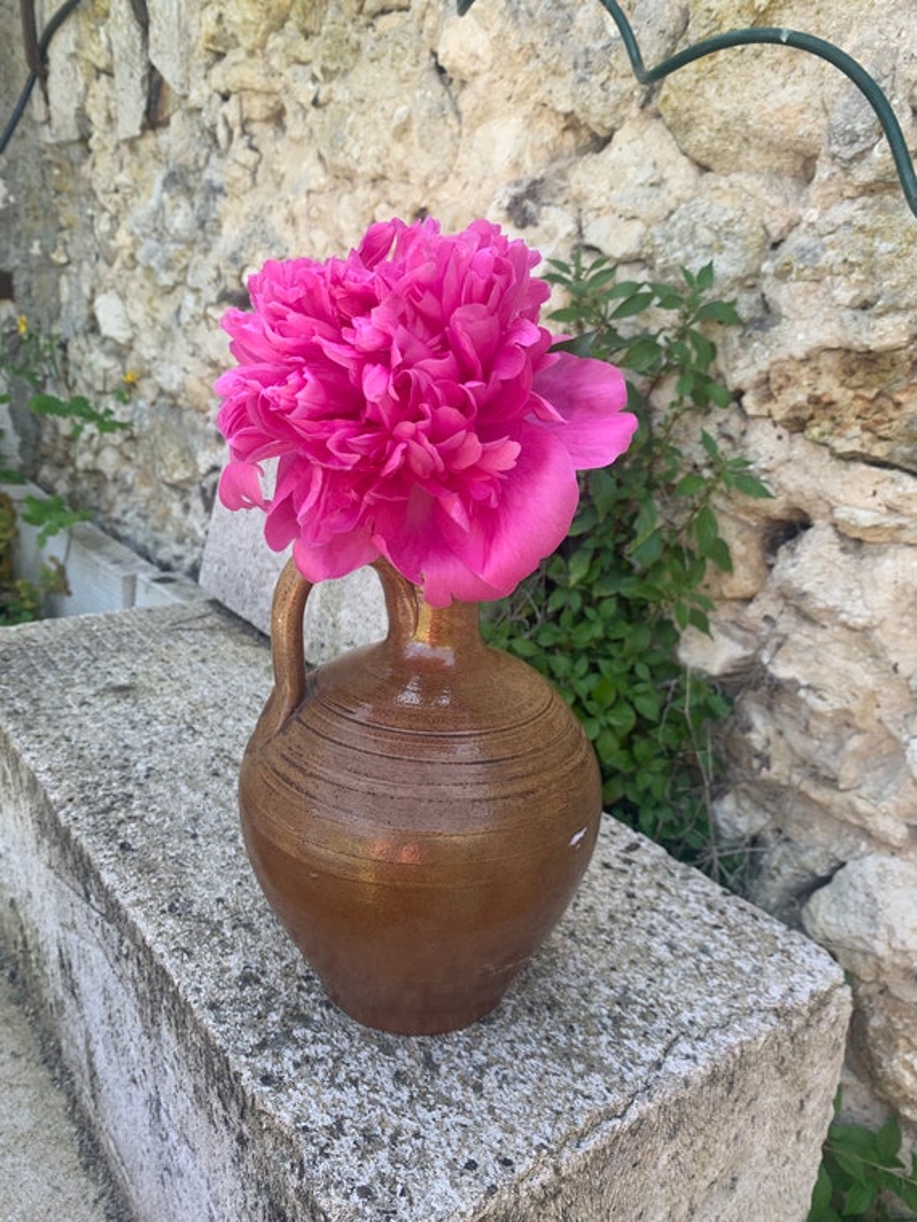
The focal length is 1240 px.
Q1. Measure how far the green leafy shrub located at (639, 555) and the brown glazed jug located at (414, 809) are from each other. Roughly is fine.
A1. 32 centimetres

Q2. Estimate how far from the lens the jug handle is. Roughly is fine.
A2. 58 centimetres

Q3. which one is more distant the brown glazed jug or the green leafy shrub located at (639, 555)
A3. The green leafy shrub

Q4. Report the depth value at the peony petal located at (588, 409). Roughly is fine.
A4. 52 centimetres

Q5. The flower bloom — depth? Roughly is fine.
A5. 47 centimetres

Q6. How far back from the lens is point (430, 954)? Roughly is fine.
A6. 53 centimetres

